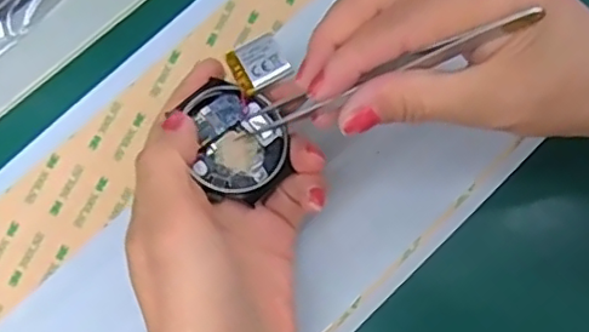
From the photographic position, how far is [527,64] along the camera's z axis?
0.731 ft

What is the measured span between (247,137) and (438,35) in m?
0.10

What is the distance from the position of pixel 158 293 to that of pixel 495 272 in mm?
181

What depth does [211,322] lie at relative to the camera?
225 millimetres

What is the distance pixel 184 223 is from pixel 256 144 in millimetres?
68

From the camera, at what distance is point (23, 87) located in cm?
34.6

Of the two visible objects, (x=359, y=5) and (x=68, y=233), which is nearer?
(x=359, y=5)

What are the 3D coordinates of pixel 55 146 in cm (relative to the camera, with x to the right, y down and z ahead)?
(-11.3, -0.9, 33.3)

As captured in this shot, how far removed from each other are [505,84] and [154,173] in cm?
12.4

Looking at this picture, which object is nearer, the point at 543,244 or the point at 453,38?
the point at 453,38

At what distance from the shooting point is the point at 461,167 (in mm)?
307

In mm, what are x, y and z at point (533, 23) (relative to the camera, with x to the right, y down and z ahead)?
(77, -46, 215)

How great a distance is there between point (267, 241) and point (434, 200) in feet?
0.28

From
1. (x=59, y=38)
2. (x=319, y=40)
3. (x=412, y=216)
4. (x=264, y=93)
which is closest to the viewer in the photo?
(x=319, y=40)

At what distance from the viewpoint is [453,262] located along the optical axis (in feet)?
1.11

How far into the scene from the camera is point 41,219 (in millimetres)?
323

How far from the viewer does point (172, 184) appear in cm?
23.5

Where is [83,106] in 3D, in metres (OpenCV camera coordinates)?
(-0.102, -0.029, 0.339)

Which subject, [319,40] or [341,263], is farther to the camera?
[341,263]

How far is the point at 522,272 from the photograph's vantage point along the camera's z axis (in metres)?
0.33

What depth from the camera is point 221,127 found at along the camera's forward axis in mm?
280

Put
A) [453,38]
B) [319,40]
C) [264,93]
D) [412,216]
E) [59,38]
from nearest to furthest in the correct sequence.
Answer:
[453,38], [319,40], [264,93], [412,216], [59,38]

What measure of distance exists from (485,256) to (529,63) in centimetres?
13.9
